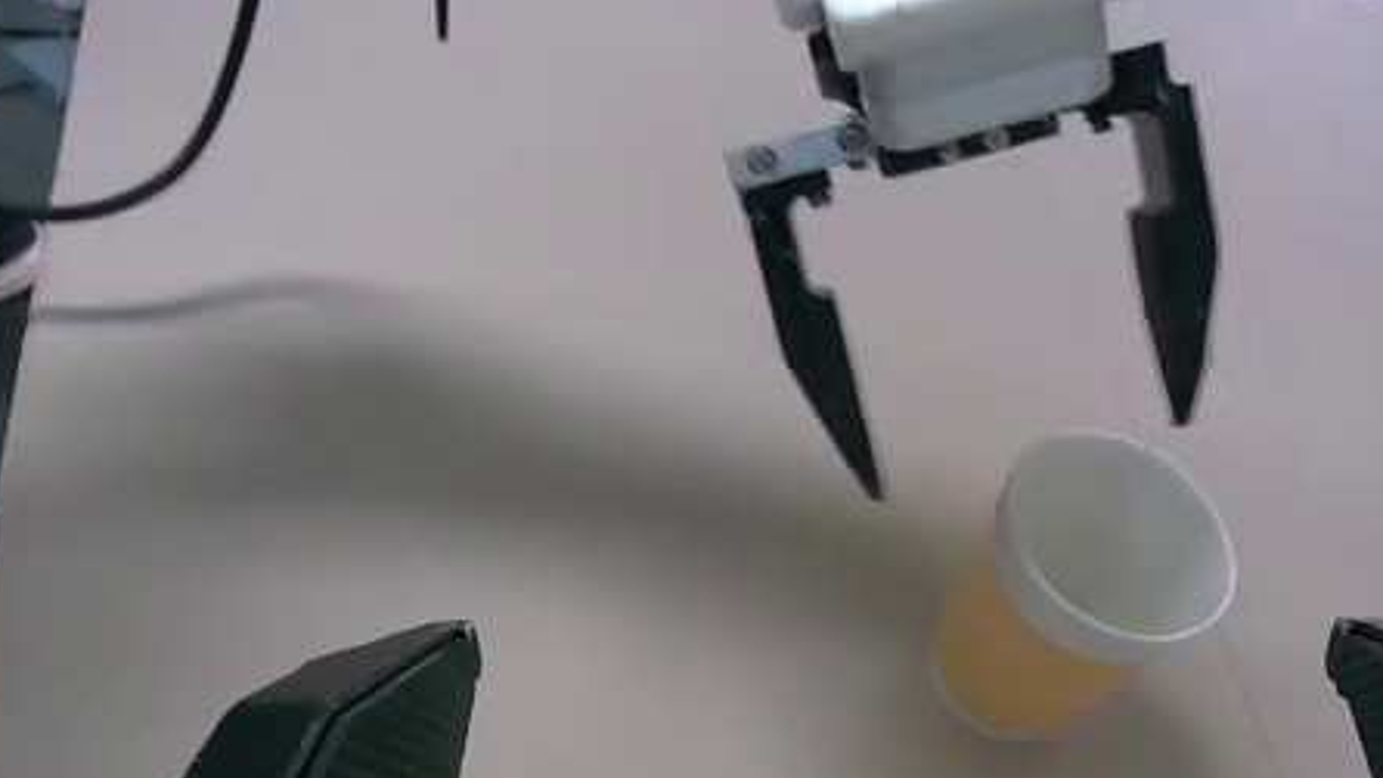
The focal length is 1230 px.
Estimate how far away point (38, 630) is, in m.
0.333
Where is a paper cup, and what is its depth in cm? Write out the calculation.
Location: (1111, 565)
Opposite edges: (935, 664), (1196, 486)
Span in the image = √((1196 - 935)² + (664 - 486)²) = 316 px
Physical span ≈ 9.6 cm
Depth = focal length × physical span / span in the image = 1230 × 9.6 / 316 = 37.4 cm
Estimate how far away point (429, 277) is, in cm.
43.4
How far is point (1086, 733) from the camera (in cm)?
40.2
